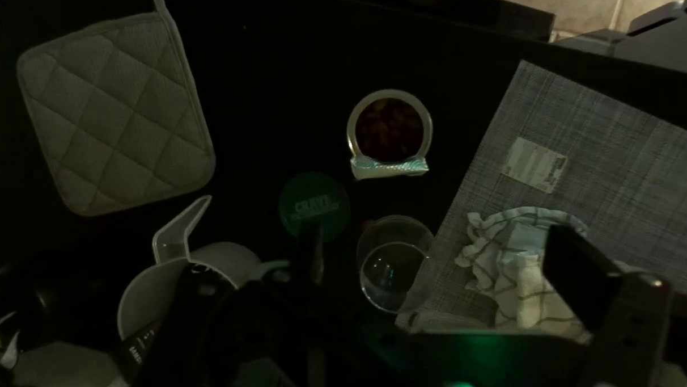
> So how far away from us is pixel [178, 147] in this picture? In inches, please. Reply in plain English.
From the lens, pixel [178, 147] is about 19.4 inches away.
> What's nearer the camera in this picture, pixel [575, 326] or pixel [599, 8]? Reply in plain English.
The nearer to the camera, of pixel [575, 326] and pixel [599, 8], is pixel [575, 326].
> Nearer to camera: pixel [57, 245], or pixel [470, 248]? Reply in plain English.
Depth-wise, of pixel [57, 245] and pixel [470, 248], the nearer is pixel [470, 248].
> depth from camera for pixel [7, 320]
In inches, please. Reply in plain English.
The z-distance from the camera to pixel [7, 320] is 18.2 inches.
